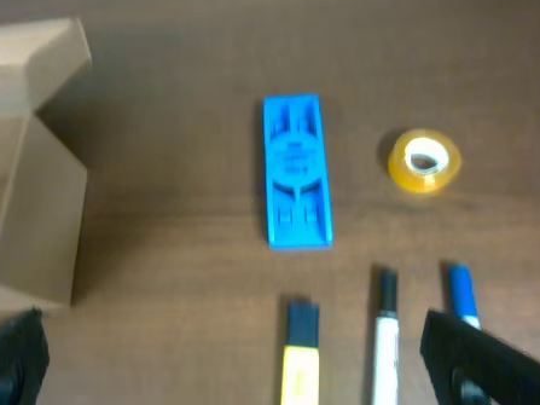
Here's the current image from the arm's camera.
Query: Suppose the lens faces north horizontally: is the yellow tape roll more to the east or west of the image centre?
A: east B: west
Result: A: east
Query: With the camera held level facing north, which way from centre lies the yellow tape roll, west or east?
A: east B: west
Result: A: east
